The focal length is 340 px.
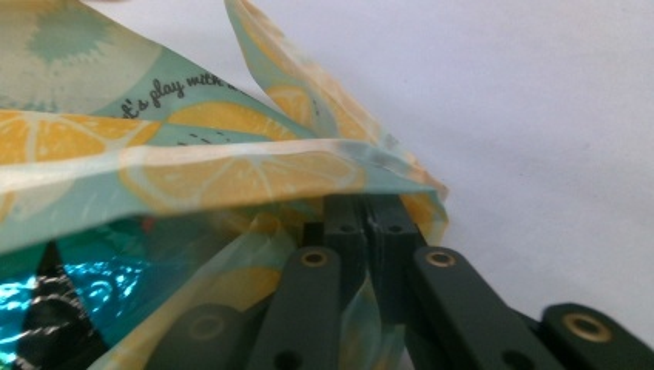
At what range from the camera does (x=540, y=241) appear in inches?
4.49

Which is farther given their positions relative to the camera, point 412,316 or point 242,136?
point 242,136

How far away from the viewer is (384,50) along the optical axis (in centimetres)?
17.6

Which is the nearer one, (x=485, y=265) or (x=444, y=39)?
(x=485, y=265)

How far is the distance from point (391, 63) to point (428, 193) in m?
0.095

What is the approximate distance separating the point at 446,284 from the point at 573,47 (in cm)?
16.9

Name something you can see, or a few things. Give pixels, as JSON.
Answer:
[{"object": "fabric", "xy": [232, 178]}]

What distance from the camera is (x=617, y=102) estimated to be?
0.473 feet

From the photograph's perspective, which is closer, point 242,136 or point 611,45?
point 242,136

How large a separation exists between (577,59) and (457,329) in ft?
0.558

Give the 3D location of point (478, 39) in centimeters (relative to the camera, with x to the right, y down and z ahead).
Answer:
(8.0, -7.6, 17.5)

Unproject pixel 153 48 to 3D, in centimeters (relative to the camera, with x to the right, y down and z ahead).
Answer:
(-6.8, -5.4, 13.1)

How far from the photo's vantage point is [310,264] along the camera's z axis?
67mm

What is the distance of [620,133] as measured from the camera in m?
0.135

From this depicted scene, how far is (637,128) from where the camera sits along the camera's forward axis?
0.445 feet

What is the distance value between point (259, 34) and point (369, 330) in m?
0.108

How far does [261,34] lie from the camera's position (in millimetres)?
125

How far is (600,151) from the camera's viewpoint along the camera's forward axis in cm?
13.1
